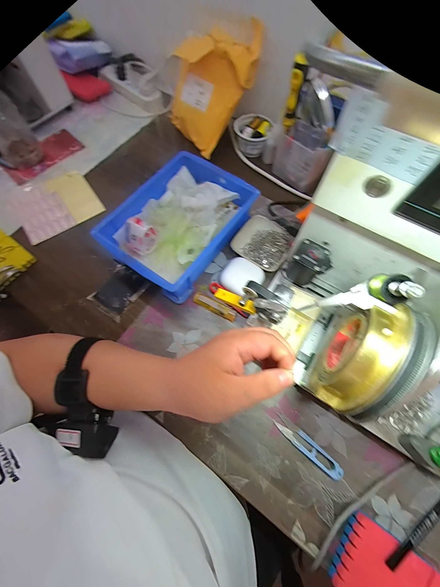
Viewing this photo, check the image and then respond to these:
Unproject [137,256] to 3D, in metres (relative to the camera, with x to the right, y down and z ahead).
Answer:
(-0.150, -0.066, 0.433)

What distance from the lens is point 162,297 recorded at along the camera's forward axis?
427 millimetres

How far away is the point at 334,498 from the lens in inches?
12.43

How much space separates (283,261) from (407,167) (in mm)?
250

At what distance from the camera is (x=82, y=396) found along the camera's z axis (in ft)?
0.812

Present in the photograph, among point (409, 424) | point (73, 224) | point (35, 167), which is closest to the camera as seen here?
point (409, 424)

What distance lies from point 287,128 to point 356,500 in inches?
23.37

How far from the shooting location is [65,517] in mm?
191

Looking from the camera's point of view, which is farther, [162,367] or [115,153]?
[115,153]

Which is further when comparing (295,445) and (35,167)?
(35,167)

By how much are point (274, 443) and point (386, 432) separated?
5.90 inches

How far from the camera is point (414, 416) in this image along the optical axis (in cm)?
33.3

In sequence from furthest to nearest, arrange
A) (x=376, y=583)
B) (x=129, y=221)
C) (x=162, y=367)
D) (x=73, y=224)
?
1. (x=73, y=224)
2. (x=129, y=221)
3. (x=376, y=583)
4. (x=162, y=367)

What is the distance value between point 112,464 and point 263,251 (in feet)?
1.217

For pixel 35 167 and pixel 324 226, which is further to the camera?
pixel 35 167

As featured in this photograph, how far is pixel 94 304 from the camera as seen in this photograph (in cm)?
42.5

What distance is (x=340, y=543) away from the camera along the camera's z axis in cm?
29.3

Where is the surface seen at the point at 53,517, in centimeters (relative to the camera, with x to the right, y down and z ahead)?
(-13.1, 17.5, 18.8)

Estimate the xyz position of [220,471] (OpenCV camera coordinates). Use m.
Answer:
(0.001, 0.244, 0.328)

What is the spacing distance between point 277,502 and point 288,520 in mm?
22

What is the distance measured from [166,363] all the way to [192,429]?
0.553ft

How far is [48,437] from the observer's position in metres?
0.237

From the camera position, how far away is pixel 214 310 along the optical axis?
410mm
